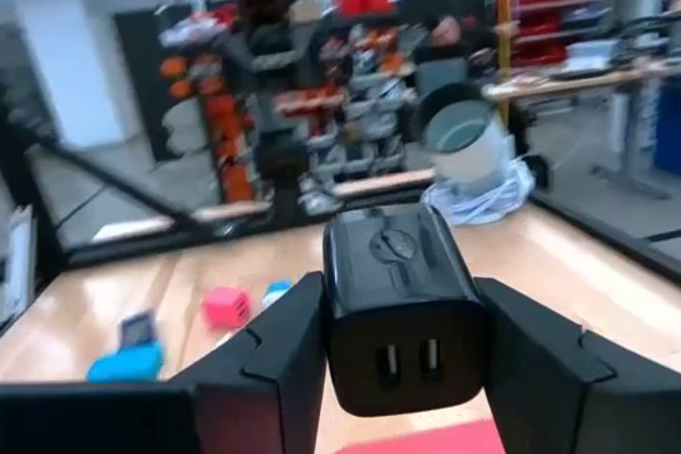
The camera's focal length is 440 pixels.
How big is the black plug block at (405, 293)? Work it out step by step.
Physical size ≈ 4.9 cm
Endpoints: (402, 205), (410, 412)
Apparent size = sqrt((410 - 402)^2 + (412 - 205)^2) = 207 px
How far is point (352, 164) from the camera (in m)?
2.30
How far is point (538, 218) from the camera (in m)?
0.63
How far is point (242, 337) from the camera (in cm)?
7.1
